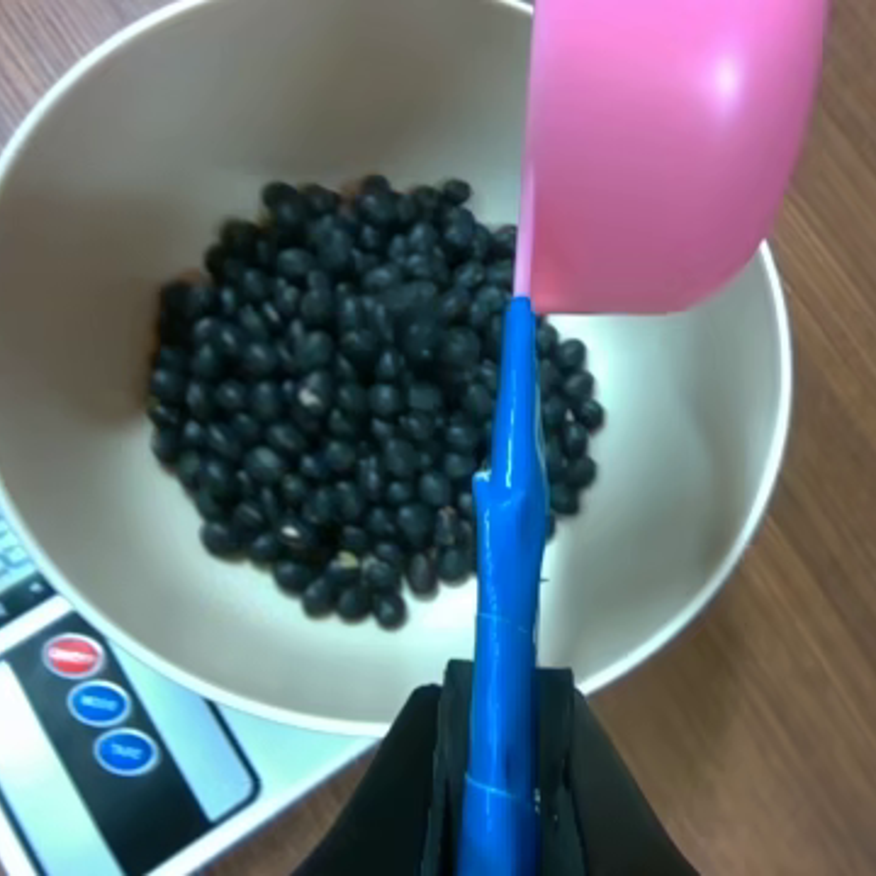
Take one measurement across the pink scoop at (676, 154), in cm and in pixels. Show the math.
Physical size ≈ 3.9 cm
Edge pixels: (527, 147), (795, 161)
Size in the image = √((795 - 527)² + (161 - 147)²) = 268 px
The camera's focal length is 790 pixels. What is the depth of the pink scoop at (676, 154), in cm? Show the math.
Distance = focal length × physical size / size in the image = 790 × 3.9 / 268 = 11.5 cm
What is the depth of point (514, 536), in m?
0.088
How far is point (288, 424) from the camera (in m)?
0.198
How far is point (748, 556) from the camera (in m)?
0.270
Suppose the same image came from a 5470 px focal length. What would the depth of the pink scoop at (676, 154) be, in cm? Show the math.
Distance = focal length × physical size / size in the image = 5470 × 3.9 / 268 = 79.6 cm
